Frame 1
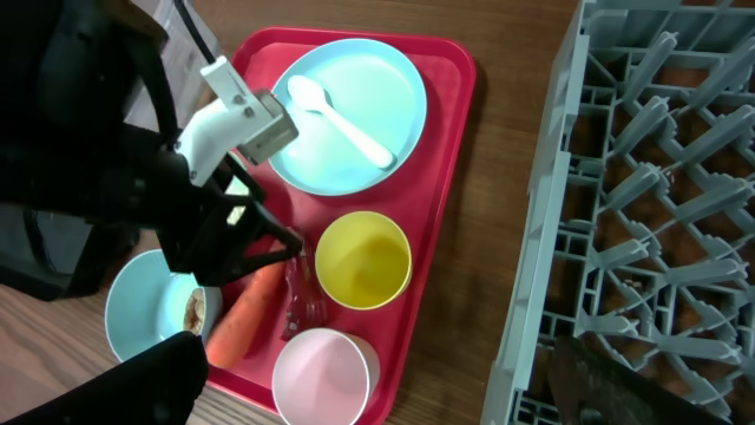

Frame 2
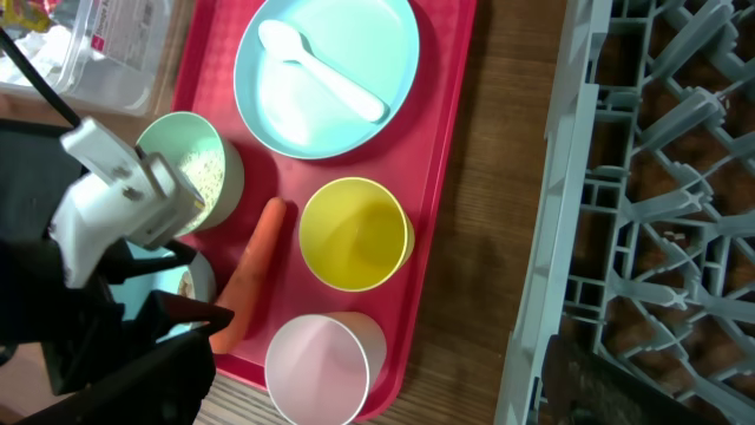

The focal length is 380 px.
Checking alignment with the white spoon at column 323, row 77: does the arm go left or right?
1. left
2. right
1. left
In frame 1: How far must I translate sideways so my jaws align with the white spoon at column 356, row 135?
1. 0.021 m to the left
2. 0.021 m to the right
1. 0.021 m to the left
